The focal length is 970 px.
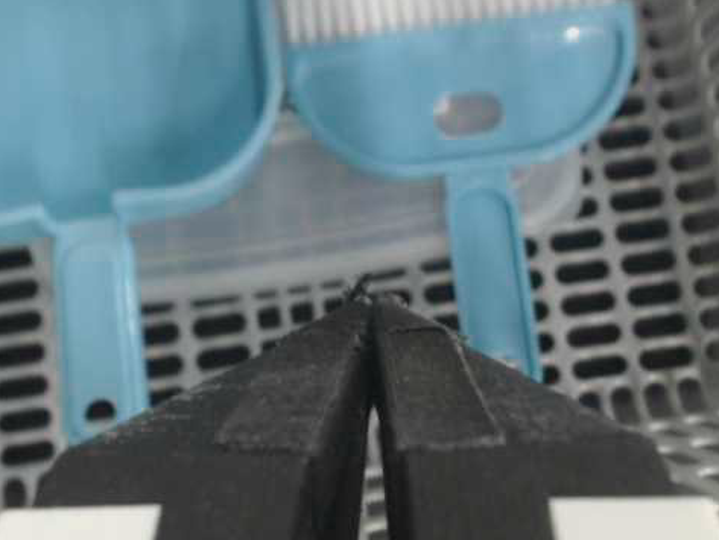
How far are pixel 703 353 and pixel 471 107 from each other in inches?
6.04

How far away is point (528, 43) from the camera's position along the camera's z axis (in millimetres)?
364

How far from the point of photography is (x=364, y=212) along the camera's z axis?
35.4cm

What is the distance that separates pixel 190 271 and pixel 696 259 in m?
0.220

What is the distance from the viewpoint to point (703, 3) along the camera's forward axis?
0.408m

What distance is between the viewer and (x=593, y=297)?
0.422 m

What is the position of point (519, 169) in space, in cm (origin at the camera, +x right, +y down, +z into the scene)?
(5.8, -3.6, 35.0)

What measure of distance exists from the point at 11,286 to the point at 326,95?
0.163m

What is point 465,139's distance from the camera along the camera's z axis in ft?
1.142

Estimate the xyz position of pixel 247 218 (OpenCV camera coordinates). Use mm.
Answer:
(-41, -19, 357)

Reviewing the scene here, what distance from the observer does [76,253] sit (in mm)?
332

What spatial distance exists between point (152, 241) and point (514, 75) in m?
0.147

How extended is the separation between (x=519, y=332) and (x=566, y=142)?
0.069 metres

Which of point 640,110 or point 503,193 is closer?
point 503,193

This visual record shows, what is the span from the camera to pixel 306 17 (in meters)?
0.373

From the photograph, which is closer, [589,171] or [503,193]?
[503,193]

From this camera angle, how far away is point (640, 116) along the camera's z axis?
0.424 meters

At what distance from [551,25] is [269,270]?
0.142 m

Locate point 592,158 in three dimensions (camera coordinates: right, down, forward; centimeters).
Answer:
(10.2, -4.9, 42.1)

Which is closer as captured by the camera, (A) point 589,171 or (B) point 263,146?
(B) point 263,146

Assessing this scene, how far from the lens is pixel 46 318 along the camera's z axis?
0.408m
